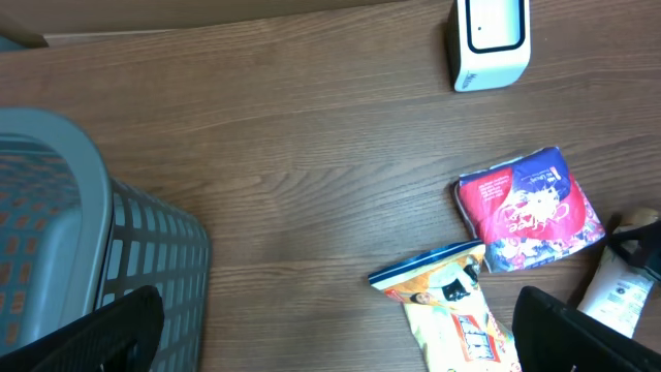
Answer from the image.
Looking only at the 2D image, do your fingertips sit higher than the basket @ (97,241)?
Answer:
No.
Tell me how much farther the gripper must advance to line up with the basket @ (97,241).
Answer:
The remaining forward travel before the fingers are even with the basket @ (97,241) is 9.2 centimetres.
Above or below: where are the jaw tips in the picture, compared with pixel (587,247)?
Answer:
In the picture, the jaw tips are below pixel (587,247).
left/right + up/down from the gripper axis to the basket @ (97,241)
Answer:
To center the basket @ (97,241) on the tool axis, the gripper moves 13.9 centimetres left and 4.3 centimetres down.
